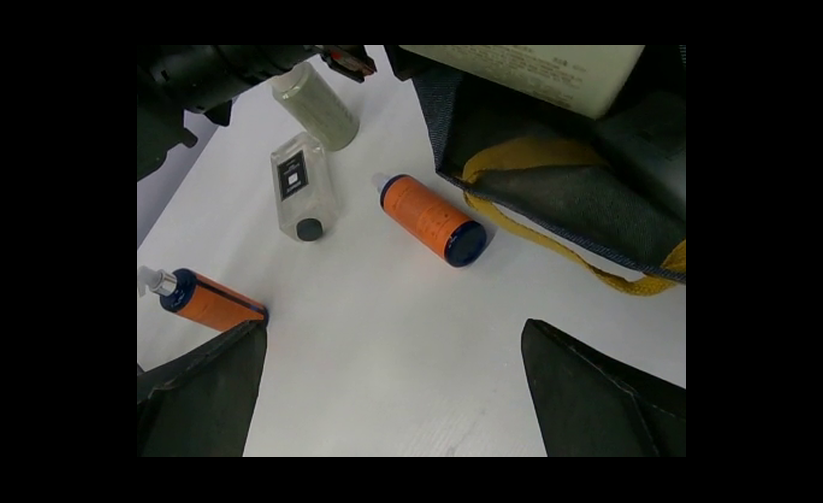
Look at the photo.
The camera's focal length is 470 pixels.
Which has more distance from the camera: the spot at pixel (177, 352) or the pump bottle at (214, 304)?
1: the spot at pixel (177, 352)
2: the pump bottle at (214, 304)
1: the spot at pixel (177, 352)
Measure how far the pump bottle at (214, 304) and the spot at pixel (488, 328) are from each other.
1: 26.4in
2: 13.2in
2: 13.2in
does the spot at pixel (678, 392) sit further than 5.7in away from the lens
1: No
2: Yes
1: No
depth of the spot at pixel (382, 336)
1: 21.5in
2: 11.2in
1: 21.5in
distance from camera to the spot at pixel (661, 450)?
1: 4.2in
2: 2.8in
2: 2.8in
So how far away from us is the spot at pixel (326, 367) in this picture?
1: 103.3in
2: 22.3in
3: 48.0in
2: 22.3in
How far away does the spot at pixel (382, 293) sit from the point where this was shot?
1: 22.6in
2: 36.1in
1: 22.6in
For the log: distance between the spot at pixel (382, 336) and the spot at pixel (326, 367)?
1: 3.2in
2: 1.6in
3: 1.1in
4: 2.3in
1: 3.2in
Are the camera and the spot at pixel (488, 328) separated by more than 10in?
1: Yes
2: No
1: Yes
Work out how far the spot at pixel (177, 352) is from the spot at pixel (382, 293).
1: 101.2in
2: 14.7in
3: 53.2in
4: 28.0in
2: 14.7in
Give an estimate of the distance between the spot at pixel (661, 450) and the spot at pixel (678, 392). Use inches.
0.8in.
